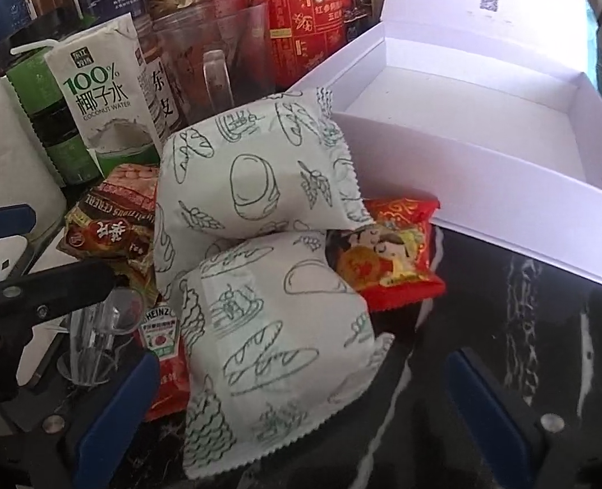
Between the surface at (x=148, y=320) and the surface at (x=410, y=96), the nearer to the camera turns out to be the surface at (x=148, y=320).
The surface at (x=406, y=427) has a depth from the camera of twelve centimetres.
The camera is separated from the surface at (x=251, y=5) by twenty-six centimetres.
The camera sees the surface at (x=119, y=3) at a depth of eighteen centimetres.
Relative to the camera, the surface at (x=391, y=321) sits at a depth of sixteen centimetres.
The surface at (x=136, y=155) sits twenty-three centimetres from the camera.
